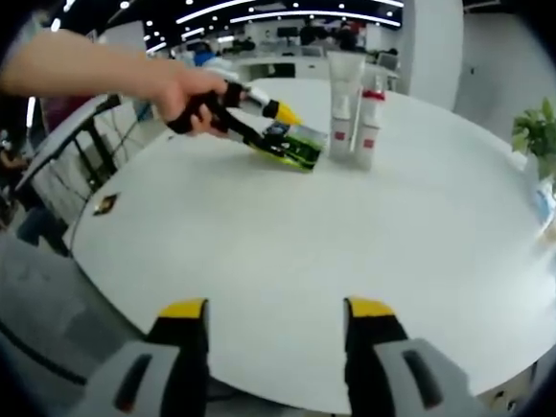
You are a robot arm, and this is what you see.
Q1. How much distance lies between the surface at [245, 176] and the surface at [439, 243], point to point? (Unit: meters) No need to be exact.
A1. The estimated distance from the surface at [439, 243] to the surface at [245, 176] is 0.31m.

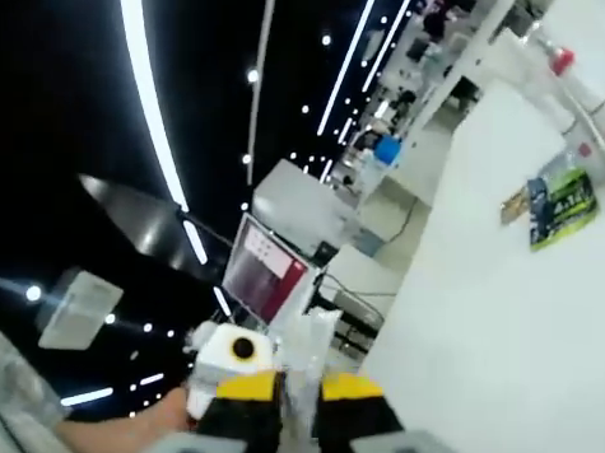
Q2. How much distance lies between the surface at [363, 280] and the surface at [159, 68], point to point? (Unit: meters) No need to be exact.
A2. The estimated distance from the surface at [159, 68] to the surface at [363, 280] is 2.60m.

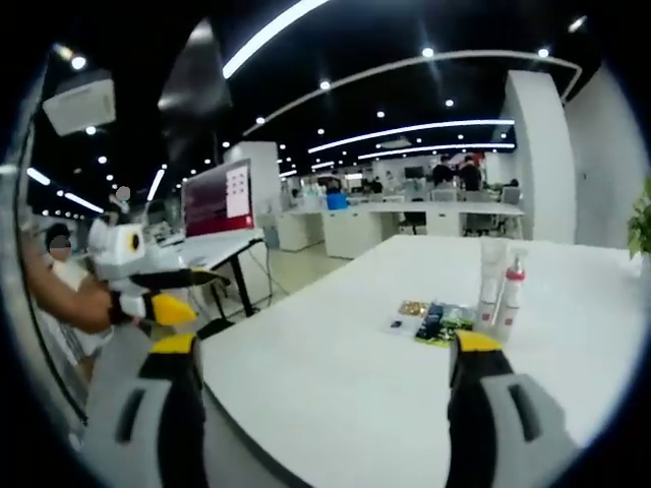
Q3. How much distance lies between the surface at [309, 300] and the surface at [195, 187], point to point? (Unit: meters) No need to be exact.
A3. The estimated distance from the surface at [195, 187] to the surface at [309, 300] is 0.56m.

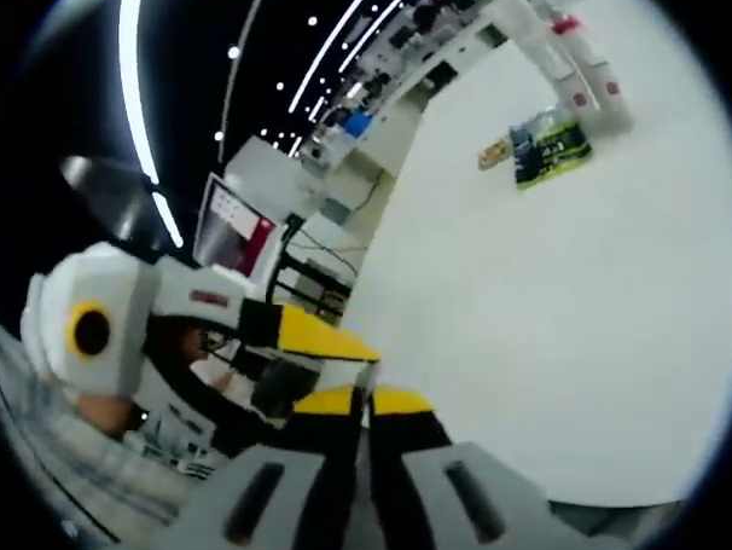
Q4. How much distance lies between the surface at [291, 92] and the surface at [271, 165], point to point? (Unit: meters) No need to be exact.
A4. The estimated distance from the surface at [271, 165] to the surface at [291, 92] is 1.78m.

